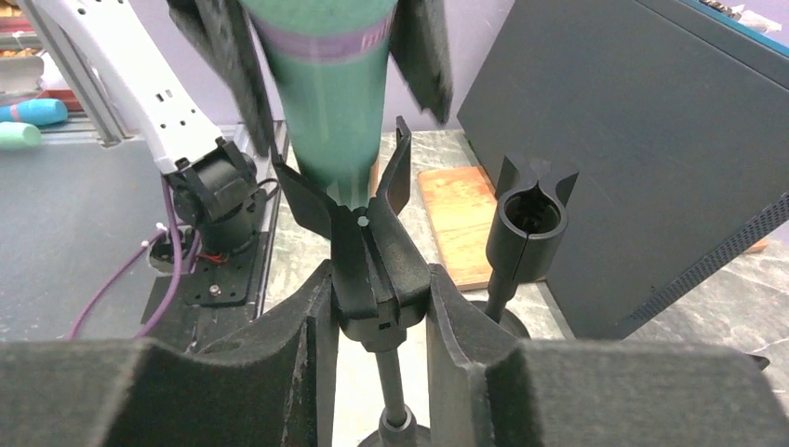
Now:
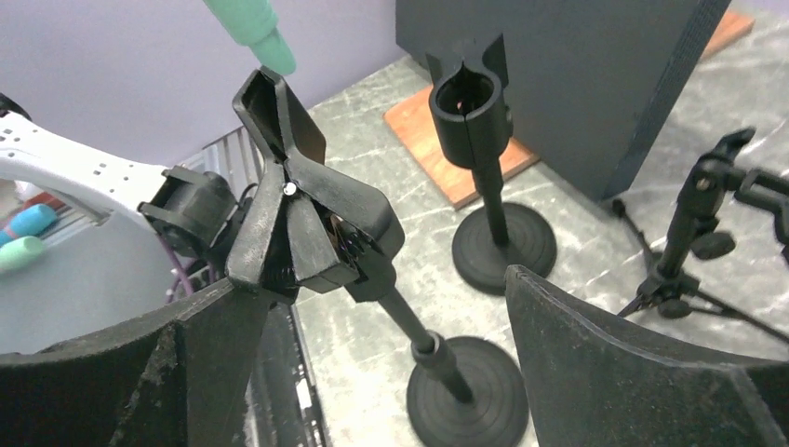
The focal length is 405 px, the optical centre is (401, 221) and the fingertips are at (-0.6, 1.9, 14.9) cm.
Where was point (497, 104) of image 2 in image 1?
[557, 236]
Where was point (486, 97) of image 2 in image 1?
[548, 224]
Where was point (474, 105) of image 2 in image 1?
[536, 227]
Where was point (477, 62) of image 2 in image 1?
[551, 189]
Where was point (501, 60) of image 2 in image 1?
[567, 194]
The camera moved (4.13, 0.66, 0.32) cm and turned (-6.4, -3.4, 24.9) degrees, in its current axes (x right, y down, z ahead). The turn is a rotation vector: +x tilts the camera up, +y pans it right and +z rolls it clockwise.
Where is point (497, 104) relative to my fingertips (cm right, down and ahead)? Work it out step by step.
In image 1: (557, 236)
Lens distortion: small
With the camera's turn undone = (557, 236) rotated by (6.4, 3.4, -24.9) degrees = (568, 117)
Disparity in x = 568 - 497 = 71 px
Pixels from centre = 568 - 401 = 167 px
Depth = (focal length · move right - pixels from centre · move ahead) / disparity = (405 · 4.13 - 167 · 0.32) / 71 = (1672.65 - 53.44) / 71 = 1619.21 / 71 = 22.8 cm
Right of the camera = (x - centre x) · depth / focal length = (497 - 401) · 22.8 / 405 = 5.4 cm
Down from the camera = (y - centre y) · depth / focal length = (104 - 221) · 22.8 / 405 = -6.6 cm
Offset = (right, down, depth) - fingertips = (5.4, -6.6, 22.8) - (-0.6, 1.9, 14.9) = (6.0, -8.5, 7.9) cm
Would the fingertips close on that exact spot? no
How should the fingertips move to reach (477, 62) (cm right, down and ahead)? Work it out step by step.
In image 1: (551, 189)
Lens distortion: small
With the camera's turn undone = (551, 189) rotated by (6.4, 3.4, -24.9) degrees = (543, 74)
Disparity in x = 543 - 477 = 66 px
Pixels from centre = 543 - 401 = 142 px
Depth = (focal length · move right - pixels from centre · move ahead) / disparity = (405 · 4.13 - 142 · 0.32) / 66 = (1672.65 - 45.44) / 66 = 1627.21 / 66 = 24.7 cm
Right of the camera = (x - centre x) · depth / focal length = (477 - 401) · 24.7 / 405 = 4.6 cm
Down from the camera = (y - centre y) · depth / focal length = (62 - 221) · 24.7 / 405 = -9.7 cm
Offset = (right, down, depth) - fingertips = (4.6, -9.7, 24.7) - (-0.6, 1.9, 14.9) = (5.2, -11.6, 9.8) cm
Would the fingertips close on that exact spot? no
